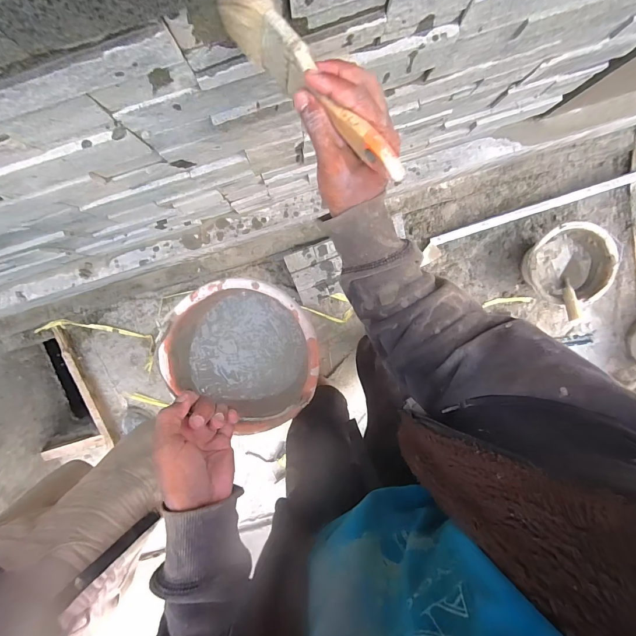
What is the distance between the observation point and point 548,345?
29.2 centimetres

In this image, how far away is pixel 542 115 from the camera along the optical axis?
859mm

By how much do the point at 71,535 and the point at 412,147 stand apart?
102.1 cm

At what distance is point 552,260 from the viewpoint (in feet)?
3.692

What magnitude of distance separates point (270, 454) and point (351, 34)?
124.4 cm

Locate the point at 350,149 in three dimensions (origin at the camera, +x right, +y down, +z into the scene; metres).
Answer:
(0.027, -0.142, 0.292)

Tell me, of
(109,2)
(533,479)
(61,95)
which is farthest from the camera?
(61,95)

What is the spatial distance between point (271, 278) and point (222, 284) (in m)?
0.715

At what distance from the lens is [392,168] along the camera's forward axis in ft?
0.911

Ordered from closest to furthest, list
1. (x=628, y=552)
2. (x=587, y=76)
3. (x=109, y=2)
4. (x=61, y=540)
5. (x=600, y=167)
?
(x=628, y=552) → (x=109, y=2) → (x=61, y=540) → (x=587, y=76) → (x=600, y=167)

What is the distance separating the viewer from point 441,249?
1.169 meters

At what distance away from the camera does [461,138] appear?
0.858 metres

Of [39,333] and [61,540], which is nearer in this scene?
[61,540]

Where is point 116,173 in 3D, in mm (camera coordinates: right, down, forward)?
(-297, -213, 504)

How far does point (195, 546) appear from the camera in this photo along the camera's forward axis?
0.282 metres

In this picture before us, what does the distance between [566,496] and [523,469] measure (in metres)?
0.029

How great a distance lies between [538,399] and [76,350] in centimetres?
131.7

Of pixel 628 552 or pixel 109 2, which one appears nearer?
pixel 628 552

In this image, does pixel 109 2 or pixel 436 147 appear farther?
pixel 436 147

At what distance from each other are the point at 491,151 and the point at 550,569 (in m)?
0.991

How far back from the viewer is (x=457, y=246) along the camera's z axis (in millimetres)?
1179

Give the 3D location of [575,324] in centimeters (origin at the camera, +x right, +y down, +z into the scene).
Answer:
(90.4, 2.3, 122.4)

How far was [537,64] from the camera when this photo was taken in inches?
22.03
